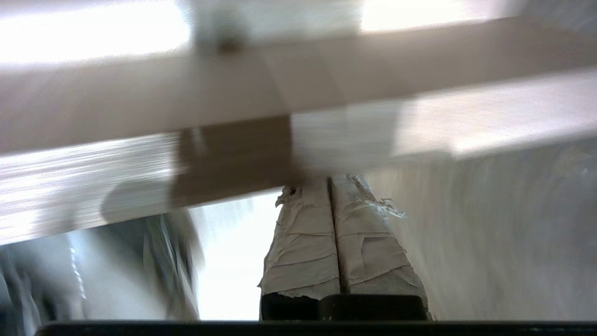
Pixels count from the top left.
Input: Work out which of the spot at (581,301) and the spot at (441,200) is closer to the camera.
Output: Of the spot at (581,301) and the spot at (441,200), the one in front from the camera's view is the spot at (581,301).
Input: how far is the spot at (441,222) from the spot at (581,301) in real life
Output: The spot at (441,222) lies at a distance from the spot at (581,301) of about 16.8 centimeters.
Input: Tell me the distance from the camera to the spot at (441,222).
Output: Along the camera's viewing axis, the spot at (441,222) is 41.2 centimeters out.
